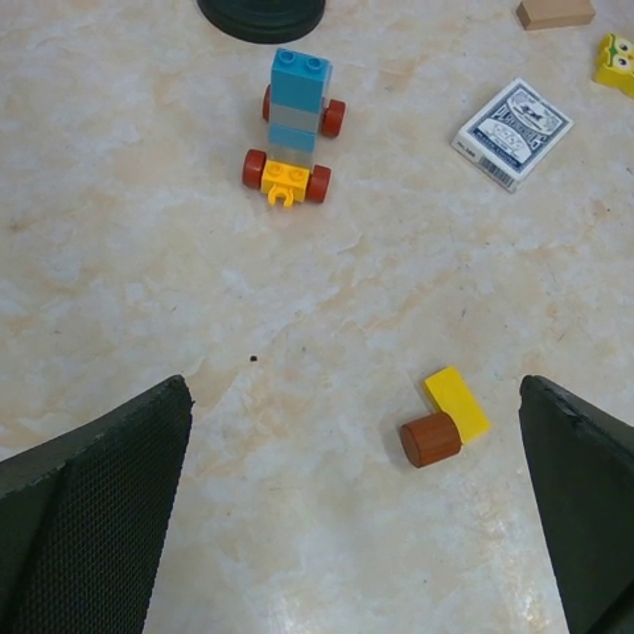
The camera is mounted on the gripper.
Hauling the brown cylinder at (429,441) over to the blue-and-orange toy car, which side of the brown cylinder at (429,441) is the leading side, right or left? left
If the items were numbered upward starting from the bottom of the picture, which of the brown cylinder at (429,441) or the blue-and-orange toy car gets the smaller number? the brown cylinder
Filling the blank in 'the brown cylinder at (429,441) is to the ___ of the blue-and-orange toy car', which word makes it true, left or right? right
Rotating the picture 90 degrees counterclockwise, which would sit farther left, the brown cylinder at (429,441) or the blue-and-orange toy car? the blue-and-orange toy car
